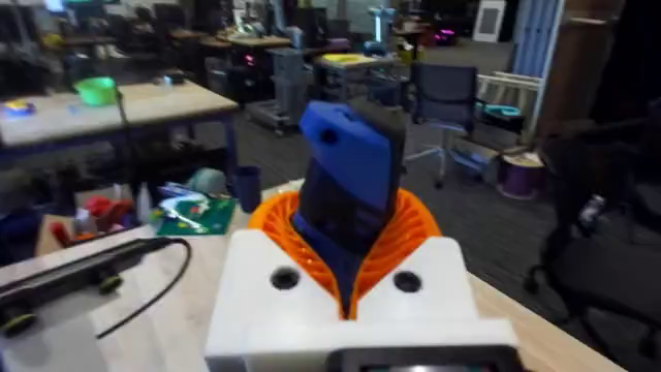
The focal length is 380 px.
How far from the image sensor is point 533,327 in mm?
645

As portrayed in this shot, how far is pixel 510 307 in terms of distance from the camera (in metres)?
0.686
